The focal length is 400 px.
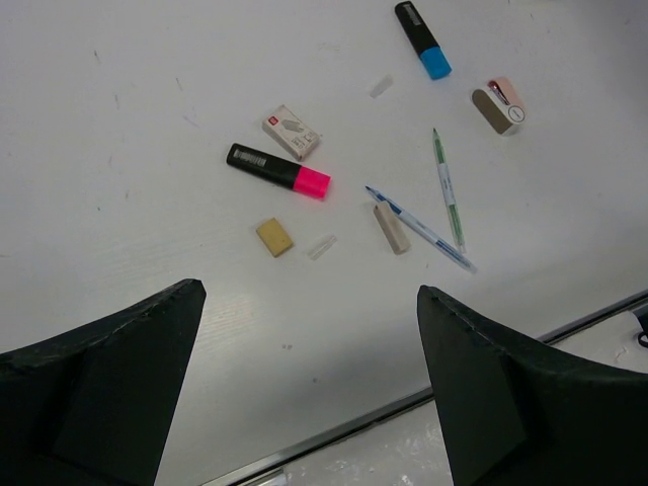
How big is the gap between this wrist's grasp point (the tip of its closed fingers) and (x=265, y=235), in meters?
0.240

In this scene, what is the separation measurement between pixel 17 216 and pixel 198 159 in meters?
0.171

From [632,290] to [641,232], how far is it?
2.91 inches

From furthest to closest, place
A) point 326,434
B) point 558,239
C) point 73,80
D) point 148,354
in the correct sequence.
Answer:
point 558,239 → point 73,80 → point 326,434 → point 148,354

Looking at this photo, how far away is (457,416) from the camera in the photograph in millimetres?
105

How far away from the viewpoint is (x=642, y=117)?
0.506 metres

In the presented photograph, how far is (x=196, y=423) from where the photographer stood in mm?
346

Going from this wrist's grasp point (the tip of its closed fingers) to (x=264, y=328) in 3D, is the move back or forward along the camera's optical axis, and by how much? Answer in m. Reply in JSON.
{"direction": "forward", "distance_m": 0.224}

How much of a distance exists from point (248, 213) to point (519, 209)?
0.987 feet

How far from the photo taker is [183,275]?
1.224ft

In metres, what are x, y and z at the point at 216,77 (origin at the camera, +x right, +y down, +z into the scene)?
(-0.116, -0.182, 0.426)

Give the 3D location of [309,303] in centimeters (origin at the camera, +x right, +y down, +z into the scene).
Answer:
(-1.4, 5.5, 38.6)

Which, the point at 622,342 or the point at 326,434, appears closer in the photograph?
the point at 326,434

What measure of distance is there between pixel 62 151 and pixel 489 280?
1.478 feet

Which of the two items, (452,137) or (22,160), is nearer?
(22,160)

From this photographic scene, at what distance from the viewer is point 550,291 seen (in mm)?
429

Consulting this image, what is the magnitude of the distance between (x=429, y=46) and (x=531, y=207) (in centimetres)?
22.1

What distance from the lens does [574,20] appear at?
0.527 m

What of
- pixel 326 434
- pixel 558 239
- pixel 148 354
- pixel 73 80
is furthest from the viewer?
pixel 558 239

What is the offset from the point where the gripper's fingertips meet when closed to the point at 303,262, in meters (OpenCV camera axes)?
(-0.015, -0.001, 0.244)

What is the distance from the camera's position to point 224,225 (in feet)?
1.280

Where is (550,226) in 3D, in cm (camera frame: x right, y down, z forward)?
(25.7, -2.3, 44.7)

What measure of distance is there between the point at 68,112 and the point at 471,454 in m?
0.454

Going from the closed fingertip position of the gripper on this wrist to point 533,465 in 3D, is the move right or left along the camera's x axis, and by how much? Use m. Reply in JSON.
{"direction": "right", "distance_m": 0.044}

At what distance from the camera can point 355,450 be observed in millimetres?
355

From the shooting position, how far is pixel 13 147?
376 mm

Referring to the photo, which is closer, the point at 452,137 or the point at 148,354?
the point at 148,354
